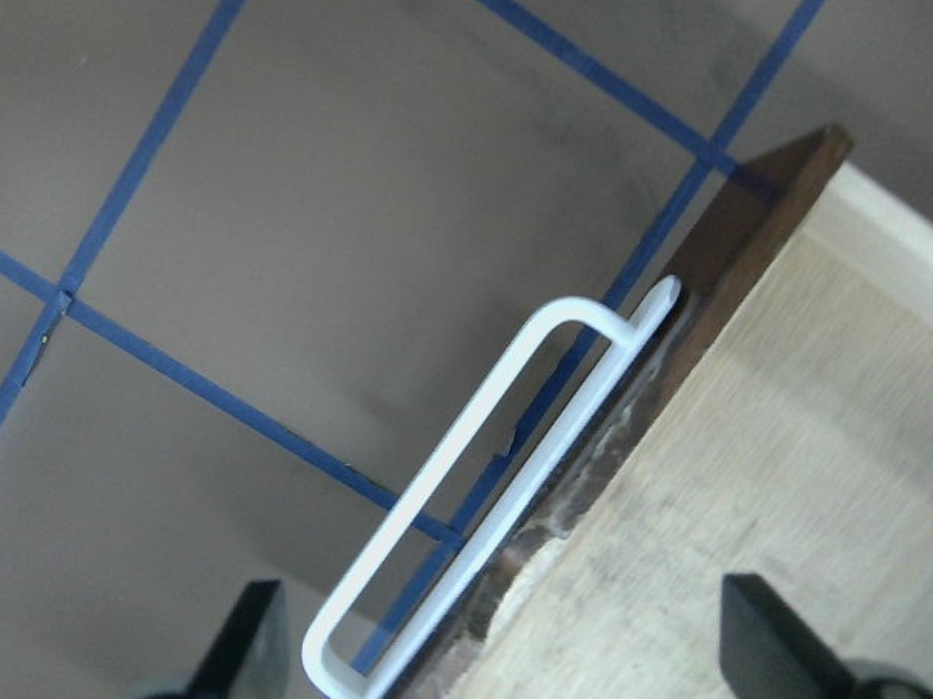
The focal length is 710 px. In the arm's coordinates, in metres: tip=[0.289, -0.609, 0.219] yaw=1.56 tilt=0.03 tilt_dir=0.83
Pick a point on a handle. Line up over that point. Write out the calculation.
Handle: pixel (326, 669)
Spot straight below the gripper: (457, 391)
Gap right in the picture ≈ -0.052 m
Gap up in the picture ≈ -0.071 m
Picture right, in the arm's axes = (cos(yaw), sin(yaw)) = (cos(1.56), sin(1.56)) = (0.011, 1.000)
Picture up, in the arm's axes = (-sin(yaw), cos(yaw)) = (-1.000, 0.011)
Move = gap right × picture right + gap up × picture up = -0.052 × (0.011, 1.000) + (-0.071) × (-1.000, 0.011) = (0.070, -0.053) m
Target = tip + move = (0.289, -0.609) + (0.070, -0.053) = (0.359, -0.662) m
Distance to move = √(0.070² + (-0.053)²) = 0.088 m
Lined up before moving (within 0.02 m)? 0.088 ≥ 0.02, so no
